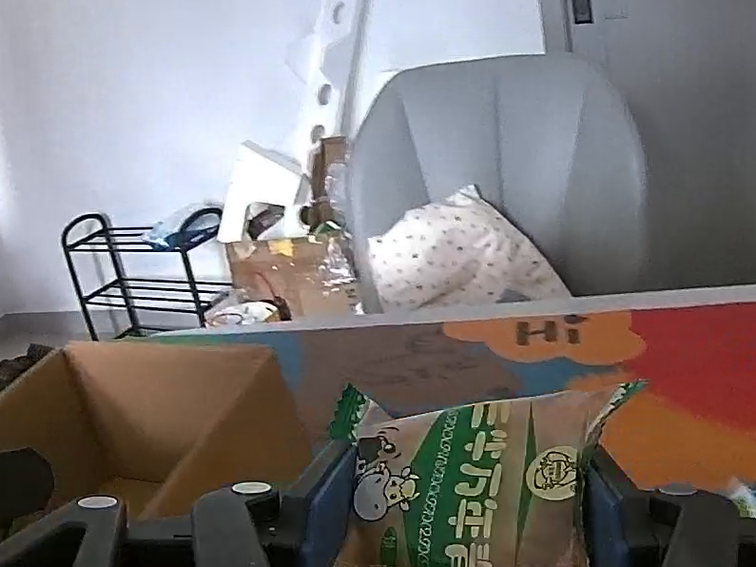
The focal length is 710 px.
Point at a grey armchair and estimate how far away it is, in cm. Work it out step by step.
Pixel: (541, 133)
Opposite edges: (348, 190), (645, 168)
Apparent size = sqrt((645 - 348)**2 + (190 - 168)**2) = 298 px
True size ~ 45.2 cm
Depth = focal length * true size / apparent size = 710 * 45.2 / 298 = 107.7 cm
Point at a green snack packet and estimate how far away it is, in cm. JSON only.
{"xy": [461, 494], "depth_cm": 12.1}
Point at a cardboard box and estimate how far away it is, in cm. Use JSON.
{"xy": [155, 425], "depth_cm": 38.3}
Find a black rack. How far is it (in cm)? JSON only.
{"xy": [134, 297], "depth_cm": 241.8}
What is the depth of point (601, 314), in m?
0.568
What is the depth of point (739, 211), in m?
1.962
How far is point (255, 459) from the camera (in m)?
0.314
